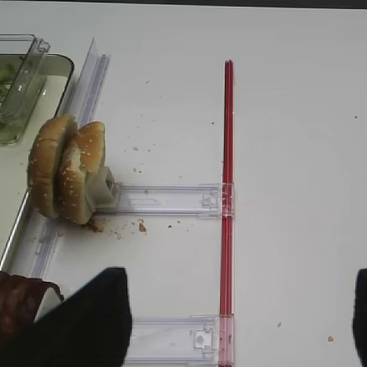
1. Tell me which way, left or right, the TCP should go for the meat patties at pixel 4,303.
Left
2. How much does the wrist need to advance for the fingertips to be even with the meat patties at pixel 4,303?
5.0 inches
